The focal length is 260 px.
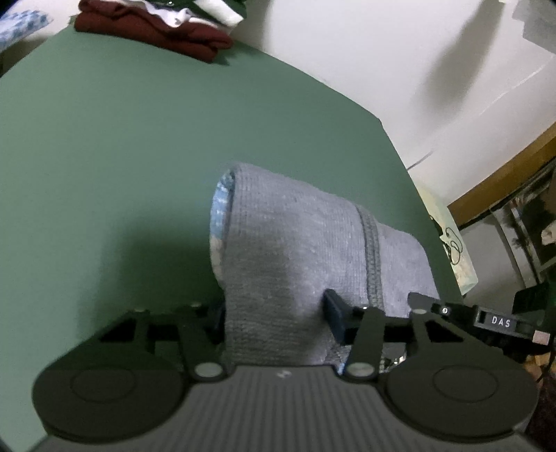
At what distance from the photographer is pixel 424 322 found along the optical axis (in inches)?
3.21

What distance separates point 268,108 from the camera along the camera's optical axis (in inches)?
13.27

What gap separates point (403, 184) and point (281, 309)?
1.578 feet

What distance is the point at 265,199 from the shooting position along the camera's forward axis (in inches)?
5.73

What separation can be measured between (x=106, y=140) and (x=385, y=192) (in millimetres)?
406

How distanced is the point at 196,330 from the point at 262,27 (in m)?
0.58

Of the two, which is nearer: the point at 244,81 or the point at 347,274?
the point at 347,274

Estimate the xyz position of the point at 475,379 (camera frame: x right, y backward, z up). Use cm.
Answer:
(4.9, -4.5, -4.0)

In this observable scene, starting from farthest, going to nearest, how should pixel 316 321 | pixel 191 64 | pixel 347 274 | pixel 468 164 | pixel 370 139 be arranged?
pixel 468 164 → pixel 370 139 → pixel 191 64 → pixel 347 274 → pixel 316 321

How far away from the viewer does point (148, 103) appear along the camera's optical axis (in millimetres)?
211

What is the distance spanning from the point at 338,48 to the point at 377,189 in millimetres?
375

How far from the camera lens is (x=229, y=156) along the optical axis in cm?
23.8

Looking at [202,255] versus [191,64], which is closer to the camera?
[202,255]

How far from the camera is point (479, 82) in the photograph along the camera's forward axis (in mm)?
575

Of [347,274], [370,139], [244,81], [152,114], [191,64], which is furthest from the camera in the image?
[370,139]

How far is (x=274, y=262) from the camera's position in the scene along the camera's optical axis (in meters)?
0.13

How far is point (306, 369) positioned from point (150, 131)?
221mm

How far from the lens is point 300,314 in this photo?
12.1cm

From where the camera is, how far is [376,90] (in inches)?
24.24

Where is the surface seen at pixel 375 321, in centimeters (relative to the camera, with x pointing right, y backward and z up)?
(3.2, -8.6, -3.4)

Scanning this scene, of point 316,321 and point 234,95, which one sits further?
point 234,95

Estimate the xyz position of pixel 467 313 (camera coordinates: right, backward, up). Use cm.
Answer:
(15.8, -17.7, -7.4)

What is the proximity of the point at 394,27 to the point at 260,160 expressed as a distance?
0.54m
